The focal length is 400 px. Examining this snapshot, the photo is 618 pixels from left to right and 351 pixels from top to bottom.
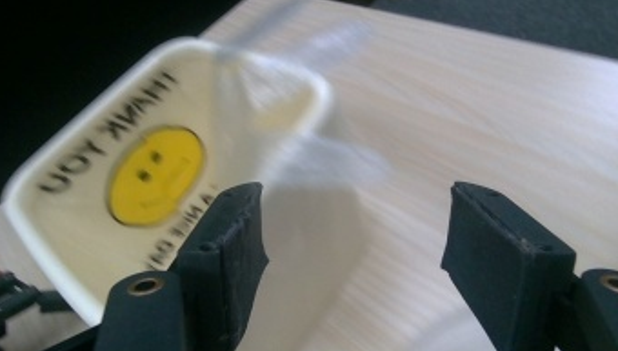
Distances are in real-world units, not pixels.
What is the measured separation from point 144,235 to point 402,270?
0.200 metres

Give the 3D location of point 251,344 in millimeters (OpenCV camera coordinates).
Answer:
(-33, 98, 228)

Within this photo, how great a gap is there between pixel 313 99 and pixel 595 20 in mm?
1433

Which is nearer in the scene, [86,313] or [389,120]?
[86,313]

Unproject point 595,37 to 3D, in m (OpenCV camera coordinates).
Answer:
(0.874, -0.422, 1.180)

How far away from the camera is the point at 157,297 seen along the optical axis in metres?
0.064

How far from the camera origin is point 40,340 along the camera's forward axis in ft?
1.137

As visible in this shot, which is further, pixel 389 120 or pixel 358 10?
pixel 358 10

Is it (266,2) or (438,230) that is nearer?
(438,230)

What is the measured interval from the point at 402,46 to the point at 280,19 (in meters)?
0.190

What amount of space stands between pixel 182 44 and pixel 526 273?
0.263m

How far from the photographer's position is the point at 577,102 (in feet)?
1.059

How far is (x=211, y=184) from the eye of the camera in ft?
1.133

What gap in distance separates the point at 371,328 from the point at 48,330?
0.288 meters

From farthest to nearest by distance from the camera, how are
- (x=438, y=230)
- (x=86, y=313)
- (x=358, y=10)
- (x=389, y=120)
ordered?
(x=358, y=10), (x=389, y=120), (x=438, y=230), (x=86, y=313)

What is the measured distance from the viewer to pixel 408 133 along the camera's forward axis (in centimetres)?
35.7

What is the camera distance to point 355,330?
10.64 inches

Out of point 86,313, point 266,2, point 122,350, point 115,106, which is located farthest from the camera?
point 266,2

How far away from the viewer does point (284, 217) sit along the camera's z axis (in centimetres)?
19.3

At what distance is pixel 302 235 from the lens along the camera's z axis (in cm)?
21.4

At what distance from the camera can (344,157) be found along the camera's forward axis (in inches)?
8.86

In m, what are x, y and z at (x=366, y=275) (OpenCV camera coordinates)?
(0.043, 0.074, 0.291)

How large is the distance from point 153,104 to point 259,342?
177mm
